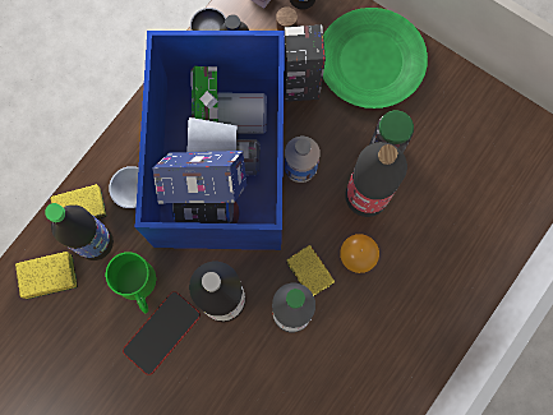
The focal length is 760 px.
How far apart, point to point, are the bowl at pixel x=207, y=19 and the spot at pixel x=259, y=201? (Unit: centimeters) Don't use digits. forty-three centimetres
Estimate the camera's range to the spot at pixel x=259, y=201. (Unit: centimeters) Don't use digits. one hundred fifty-seven centimetres
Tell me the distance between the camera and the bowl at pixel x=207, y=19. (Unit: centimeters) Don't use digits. one hundred sixty-five centimetres
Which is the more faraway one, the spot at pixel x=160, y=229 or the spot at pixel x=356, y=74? the spot at pixel x=356, y=74
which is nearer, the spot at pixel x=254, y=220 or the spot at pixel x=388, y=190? the spot at pixel x=388, y=190
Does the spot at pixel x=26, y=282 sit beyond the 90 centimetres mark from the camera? yes
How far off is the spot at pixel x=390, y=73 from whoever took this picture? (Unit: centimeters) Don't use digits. one hundred sixty-two centimetres
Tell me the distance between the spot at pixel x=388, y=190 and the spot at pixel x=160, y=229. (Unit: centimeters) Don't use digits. forty-one centimetres
